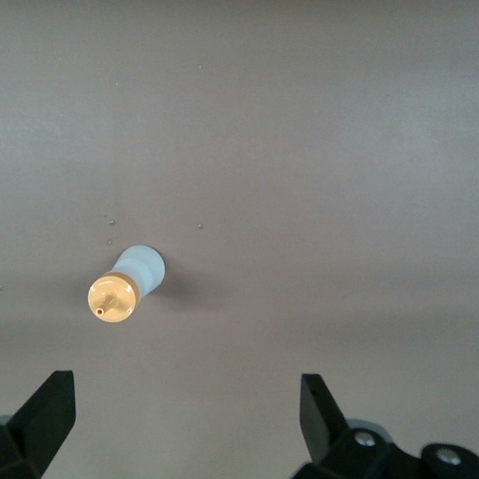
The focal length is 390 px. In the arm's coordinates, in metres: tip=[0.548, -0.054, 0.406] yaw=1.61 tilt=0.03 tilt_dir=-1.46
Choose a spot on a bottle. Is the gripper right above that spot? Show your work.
Bottle: pixel (115, 294)
Where the gripper would land: (215, 248)
Offset right in the image ≈ -0.104 m
Offset up in the image ≈ -0.026 m
Image right, in the arm's axes = (cos(yaw), sin(yaw)) = (cos(1.61), sin(1.61)) = (-0.039, 0.999)
Image up, in the arm's axes = (-sin(yaw), cos(yaw)) = (-0.999, -0.039)
Move = offset right × image right + offset up × image up = -0.104 × (-0.039, 0.999) + (-0.026) × (-0.999, -0.039) = (0.030, -0.103) m
New position = tip + move = (0.548, -0.054) + (0.030, -0.103) = (0.578, -0.157) m
Distance to move = √(0.030² + (-0.103)²) = 0.107 m
Lined up (within 0.02 m)? 0.107 ≥ 0.02, so no
